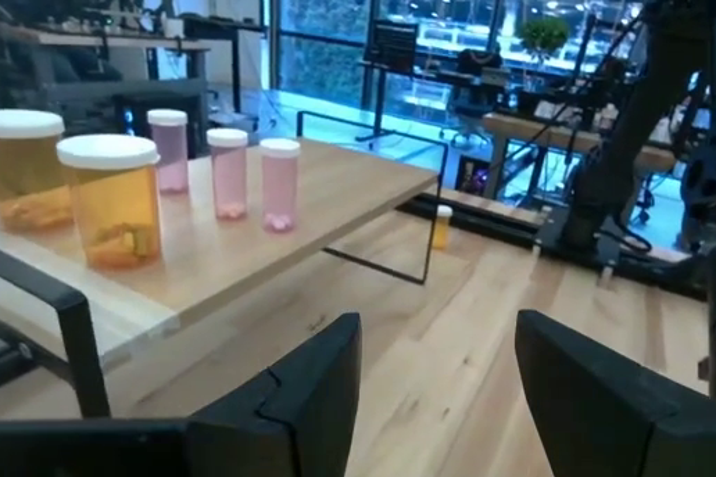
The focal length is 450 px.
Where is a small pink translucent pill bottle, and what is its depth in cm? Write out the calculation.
Pixel: (228, 139)
Endpoints: (227, 129), (227, 219)
Apparent span = 219 - 129 = 90 px
Real span ~ 6.4 cm
Depth = focal length * real span / apparent span = 450 * 6.4 / 90 = 32.0 cm
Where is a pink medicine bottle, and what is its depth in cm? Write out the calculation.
Pixel: (168, 119)
Endpoints: (166, 109), (169, 192)
Apparent span = sqrt((169 - 166)**2 + (192 - 109)**2) = 83 px
Real span ~ 6.3 cm
Depth = focal length * real span / apparent span = 450 * 6.3 / 83 = 34.2 cm
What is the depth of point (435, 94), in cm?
413.8
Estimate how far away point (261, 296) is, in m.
0.50
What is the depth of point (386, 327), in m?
0.48
